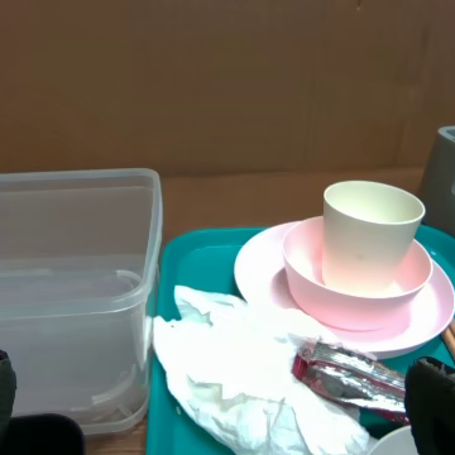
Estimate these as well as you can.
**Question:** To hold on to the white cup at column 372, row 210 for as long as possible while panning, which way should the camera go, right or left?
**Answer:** right

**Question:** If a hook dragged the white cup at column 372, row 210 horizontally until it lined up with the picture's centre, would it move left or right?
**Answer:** left

